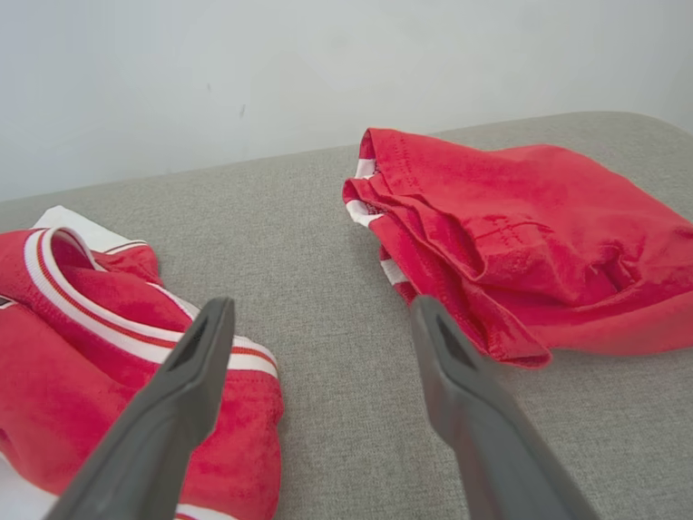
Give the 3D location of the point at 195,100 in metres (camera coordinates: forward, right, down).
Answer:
(0.518, -0.178, -0.188)

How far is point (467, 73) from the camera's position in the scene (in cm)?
52.7

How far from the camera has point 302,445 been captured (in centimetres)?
18.5

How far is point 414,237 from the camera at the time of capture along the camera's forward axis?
0.623 ft

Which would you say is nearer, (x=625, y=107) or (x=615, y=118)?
(x=615, y=118)

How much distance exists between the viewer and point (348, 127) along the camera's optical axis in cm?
55.4

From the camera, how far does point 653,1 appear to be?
0.493 meters

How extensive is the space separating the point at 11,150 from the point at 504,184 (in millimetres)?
589

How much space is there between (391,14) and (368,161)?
0.312 metres

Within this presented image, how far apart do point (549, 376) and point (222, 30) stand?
0.467 meters

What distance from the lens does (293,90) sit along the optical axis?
1.710 feet

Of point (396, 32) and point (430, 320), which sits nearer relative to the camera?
point (430, 320)

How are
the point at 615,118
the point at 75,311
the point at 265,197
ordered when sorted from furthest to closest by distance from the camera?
the point at 615,118, the point at 265,197, the point at 75,311

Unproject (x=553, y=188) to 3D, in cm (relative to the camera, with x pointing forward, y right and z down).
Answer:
(23.9, 11.0, -3.8)

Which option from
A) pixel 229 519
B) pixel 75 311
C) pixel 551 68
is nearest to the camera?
pixel 229 519

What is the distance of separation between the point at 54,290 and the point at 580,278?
22.3cm

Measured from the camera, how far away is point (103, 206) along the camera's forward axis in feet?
1.184

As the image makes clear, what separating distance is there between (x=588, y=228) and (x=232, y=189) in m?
0.260

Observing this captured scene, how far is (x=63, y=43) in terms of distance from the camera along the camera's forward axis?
46.8 cm

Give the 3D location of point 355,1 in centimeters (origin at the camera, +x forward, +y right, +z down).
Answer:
(47.1, 0.9, -27.5)

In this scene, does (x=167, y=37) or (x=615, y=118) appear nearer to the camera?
(x=615, y=118)

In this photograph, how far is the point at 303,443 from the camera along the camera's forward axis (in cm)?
18.6

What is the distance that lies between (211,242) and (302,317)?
3.90 inches
